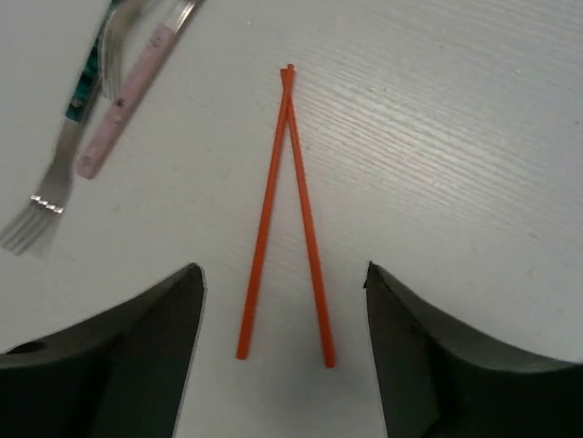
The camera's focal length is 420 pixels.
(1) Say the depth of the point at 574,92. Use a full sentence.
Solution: Judging by eye, the point at 574,92 is 232 millimeters from the camera.
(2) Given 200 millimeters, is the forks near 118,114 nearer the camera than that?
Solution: nope
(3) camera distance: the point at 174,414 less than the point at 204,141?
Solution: yep
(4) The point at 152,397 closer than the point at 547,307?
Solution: yep
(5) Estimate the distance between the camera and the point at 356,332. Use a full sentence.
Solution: The point at 356,332 sits 257 millimeters from the camera.
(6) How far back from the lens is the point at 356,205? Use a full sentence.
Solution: In this image, the depth of the point at 356,205 is roughly 257 millimeters.
